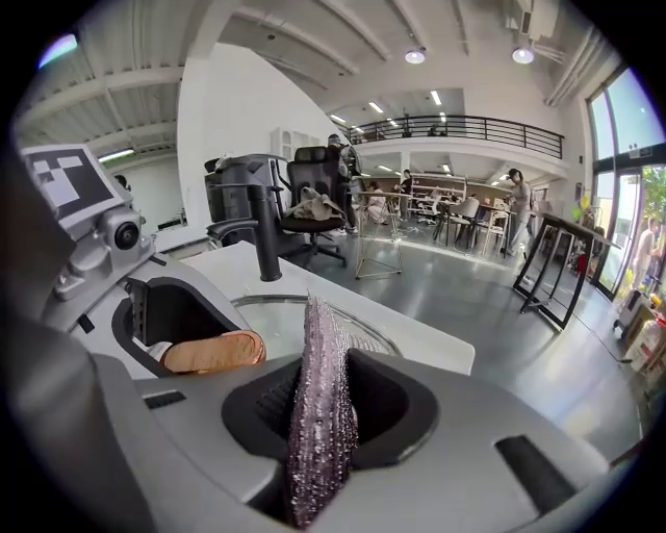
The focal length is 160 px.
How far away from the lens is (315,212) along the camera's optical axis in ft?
4.085

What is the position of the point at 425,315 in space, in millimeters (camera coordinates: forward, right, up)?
(869, 550, -282)

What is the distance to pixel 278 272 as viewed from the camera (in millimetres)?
307

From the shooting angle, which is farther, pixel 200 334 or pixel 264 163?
pixel 264 163

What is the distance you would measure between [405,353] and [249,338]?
5.69 inches

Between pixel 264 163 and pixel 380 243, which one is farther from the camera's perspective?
pixel 380 243

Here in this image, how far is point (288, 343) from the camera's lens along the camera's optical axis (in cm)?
17.0

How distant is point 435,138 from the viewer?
3.254 meters

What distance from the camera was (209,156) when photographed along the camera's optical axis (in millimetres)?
1420

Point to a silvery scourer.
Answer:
(321,416)

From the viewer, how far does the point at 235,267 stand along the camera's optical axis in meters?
0.357

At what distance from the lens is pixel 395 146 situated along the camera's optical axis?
3.885 meters

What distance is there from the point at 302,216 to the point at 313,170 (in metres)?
0.503

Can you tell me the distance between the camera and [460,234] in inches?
91.28

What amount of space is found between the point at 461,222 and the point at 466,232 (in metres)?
0.327

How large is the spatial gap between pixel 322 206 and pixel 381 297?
85.9 centimetres

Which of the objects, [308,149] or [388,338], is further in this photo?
[308,149]

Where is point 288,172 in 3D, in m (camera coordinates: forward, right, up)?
(1.369, -0.464, 0.970)
